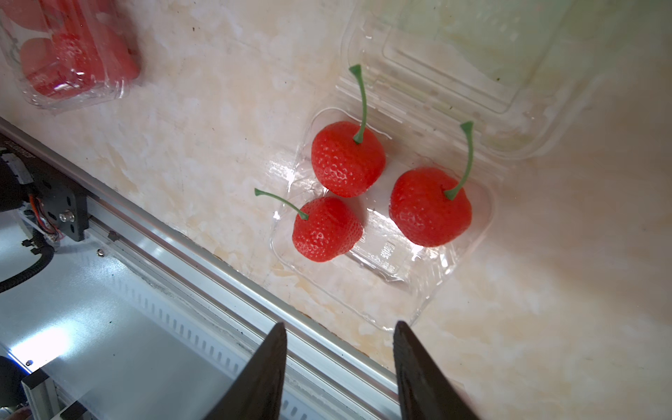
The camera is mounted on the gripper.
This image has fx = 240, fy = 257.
Where is the container seen at (x=502, y=64) left-right relative to the gripper fingers, and how far?
Right: 8cm.
how far in front of the tool tip is the container seen at (x=502, y=64), along the approach
7cm.
The strawberry seen at (x=346, y=152): how do the jaws need to move on all three axes to get there?
Right: 0cm, then up: 6cm, then forward: 5cm.
vertical gripper-frame offset to the container seen at (x=502, y=64)?
Up: 9cm.
